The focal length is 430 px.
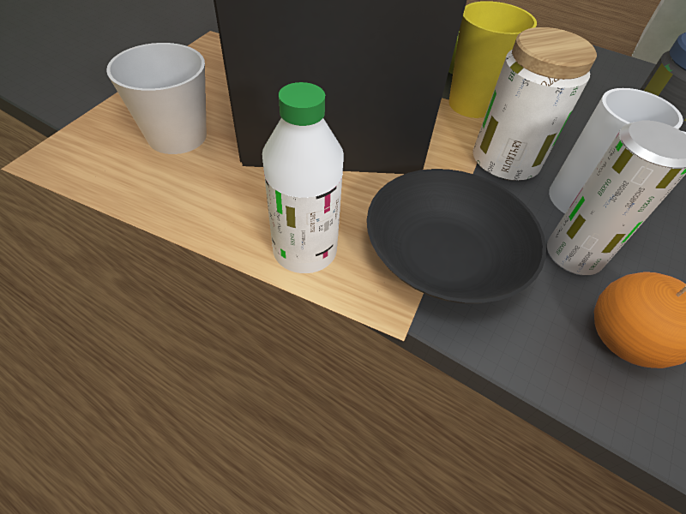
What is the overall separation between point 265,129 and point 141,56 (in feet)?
0.519

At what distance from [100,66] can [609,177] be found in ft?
2.002

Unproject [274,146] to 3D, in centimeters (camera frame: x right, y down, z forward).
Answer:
(-4.7, -7.6, 29.7)

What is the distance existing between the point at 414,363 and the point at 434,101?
3.535 feet

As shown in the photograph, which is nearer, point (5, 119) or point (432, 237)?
point (432, 237)

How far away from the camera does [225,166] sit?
1.523 ft

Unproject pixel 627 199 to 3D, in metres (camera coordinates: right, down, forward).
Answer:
(0.212, -0.043, 0.323)

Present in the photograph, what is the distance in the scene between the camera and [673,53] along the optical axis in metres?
0.385

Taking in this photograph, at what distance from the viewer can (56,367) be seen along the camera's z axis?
1.285 meters

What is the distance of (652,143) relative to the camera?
0.998 ft

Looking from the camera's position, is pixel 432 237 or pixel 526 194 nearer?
pixel 432 237

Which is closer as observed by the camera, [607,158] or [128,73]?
[607,158]

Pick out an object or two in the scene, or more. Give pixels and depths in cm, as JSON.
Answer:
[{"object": "bottle", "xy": [303, 182], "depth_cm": 29.8}, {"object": "can", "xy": [619, 195], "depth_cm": 32.5}, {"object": "bowl", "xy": [456, 236], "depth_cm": 41.5}, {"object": "cup", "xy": [168, 107], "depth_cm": 41.9}]

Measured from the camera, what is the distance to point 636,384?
0.335m

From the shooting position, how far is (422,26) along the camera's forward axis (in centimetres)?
35.1

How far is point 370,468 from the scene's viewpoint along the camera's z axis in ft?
3.814

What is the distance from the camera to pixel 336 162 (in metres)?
0.306

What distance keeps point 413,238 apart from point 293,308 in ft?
3.576
